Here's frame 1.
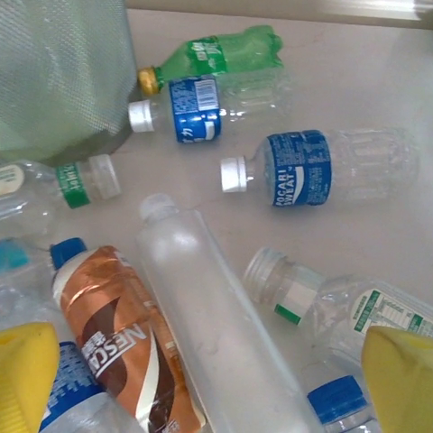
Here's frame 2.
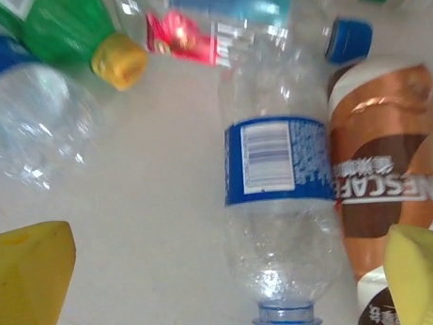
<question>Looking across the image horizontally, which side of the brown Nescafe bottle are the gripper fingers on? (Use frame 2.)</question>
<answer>Left.</answer>
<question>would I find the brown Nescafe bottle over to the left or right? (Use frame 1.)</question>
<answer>Left.</answer>
